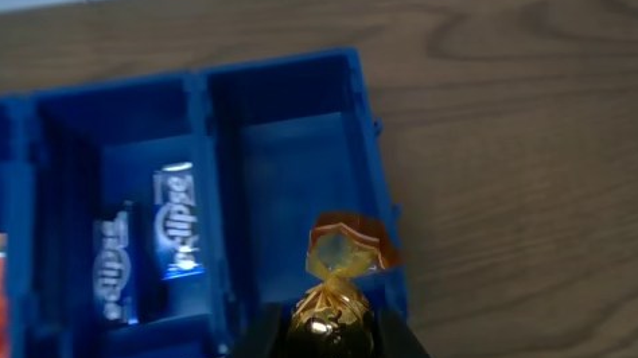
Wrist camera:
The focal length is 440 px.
camera depth of the empty end bin	32.9 cm
the surface at column 574, row 144 depth (from camera)	34.2 cm
closer: the surface at column 335, row 199 or the surface at column 199, row 15	The surface at column 335, row 199
round gold foil candy pixel	column 331, row 326
